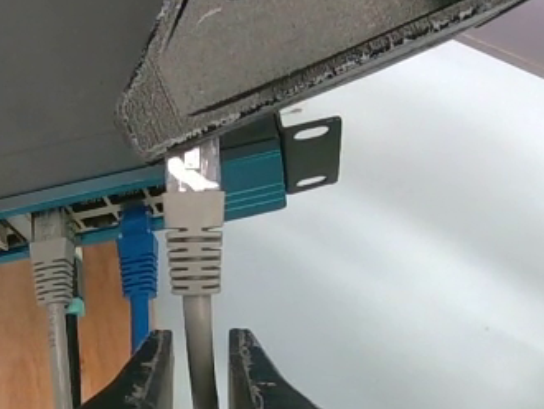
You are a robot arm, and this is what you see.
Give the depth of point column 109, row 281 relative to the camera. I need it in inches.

From the lens, point column 109, row 281 is about 20.4 inches away.

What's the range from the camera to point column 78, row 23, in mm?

The z-distance from the camera to point column 78, row 23 is 241 millimeters.

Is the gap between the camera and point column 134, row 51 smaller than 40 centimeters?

Yep.

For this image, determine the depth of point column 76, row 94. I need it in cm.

The range from the camera to point column 76, row 94 is 22.6 centimeters.

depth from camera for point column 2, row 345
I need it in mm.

The estimated depth of point column 2, row 345 from the camera is 495 millimeters.

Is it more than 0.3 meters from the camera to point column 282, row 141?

Nope.

